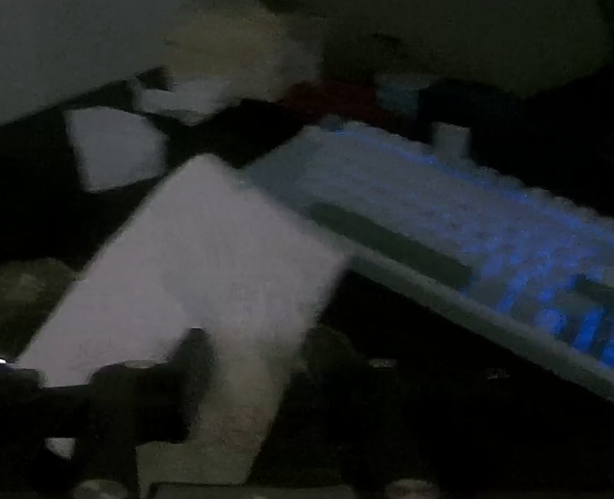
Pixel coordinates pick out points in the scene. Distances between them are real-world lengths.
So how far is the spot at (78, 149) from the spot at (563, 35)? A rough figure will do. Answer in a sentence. Taking depth into account, the spot at (78, 149) and the spot at (563, 35) are 44 centimetres apart.
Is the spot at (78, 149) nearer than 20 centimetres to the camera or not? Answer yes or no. no
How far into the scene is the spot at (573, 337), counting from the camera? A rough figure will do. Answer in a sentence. Seen from the camera, the spot at (573, 337) lies at a depth of 27 centimetres.
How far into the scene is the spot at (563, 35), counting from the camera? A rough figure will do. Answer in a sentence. The camera is separated from the spot at (563, 35) by 42 centimetres.
